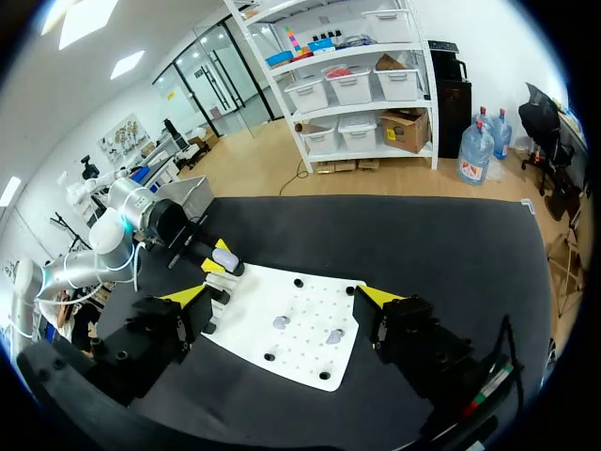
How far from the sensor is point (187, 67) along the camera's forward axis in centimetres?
281.2

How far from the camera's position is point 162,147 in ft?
11.050

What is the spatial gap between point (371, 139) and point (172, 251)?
1495mm

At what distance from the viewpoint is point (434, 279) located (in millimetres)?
213

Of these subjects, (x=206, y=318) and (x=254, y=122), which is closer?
(x=206, y=318)

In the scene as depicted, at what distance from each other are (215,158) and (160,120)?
2.137 metres

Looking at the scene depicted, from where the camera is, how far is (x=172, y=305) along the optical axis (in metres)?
0.066

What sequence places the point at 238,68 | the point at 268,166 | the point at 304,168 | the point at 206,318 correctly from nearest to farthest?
the point at 206,318
the point at 304,168
the point at 268,166
the point at 238,68

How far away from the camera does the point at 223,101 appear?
3.403 meters

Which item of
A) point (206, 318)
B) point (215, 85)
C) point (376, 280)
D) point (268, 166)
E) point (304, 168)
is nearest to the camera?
point (206, 318)

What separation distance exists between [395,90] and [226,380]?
1539mm

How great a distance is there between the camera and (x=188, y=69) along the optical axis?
286.7 centimetres

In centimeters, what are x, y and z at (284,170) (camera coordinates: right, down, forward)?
(-5.2, -50.5, 202.9)

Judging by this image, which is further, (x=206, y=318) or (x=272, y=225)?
(x=272, y=225)

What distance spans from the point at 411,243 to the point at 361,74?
122.6cm

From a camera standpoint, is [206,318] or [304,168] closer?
[206,318]

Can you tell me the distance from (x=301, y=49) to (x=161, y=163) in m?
1.572

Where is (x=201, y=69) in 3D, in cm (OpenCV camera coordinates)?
(-176.4, -300.6, 287.0)

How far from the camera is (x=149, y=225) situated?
0.958ft

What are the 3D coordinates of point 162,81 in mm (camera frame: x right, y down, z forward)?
(-2895, -3168, 3032)

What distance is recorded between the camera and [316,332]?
231 mm

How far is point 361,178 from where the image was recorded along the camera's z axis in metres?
1.532

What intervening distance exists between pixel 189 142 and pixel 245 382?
169.07 inches
